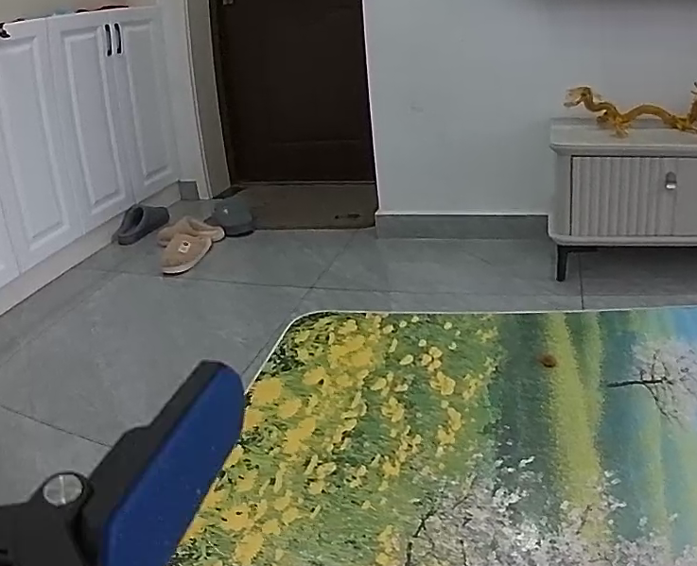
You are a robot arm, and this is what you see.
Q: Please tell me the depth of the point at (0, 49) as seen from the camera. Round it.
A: About 1.6 m.
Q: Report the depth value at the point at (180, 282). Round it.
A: About 1.9 m.
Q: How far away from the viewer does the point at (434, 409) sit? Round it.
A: About 0.5 m.
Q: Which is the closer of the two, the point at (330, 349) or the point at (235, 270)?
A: The point at (330, 349).
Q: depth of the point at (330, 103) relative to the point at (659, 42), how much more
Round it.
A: About 1.1 m.
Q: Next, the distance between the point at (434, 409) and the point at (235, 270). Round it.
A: About 1.6 m.
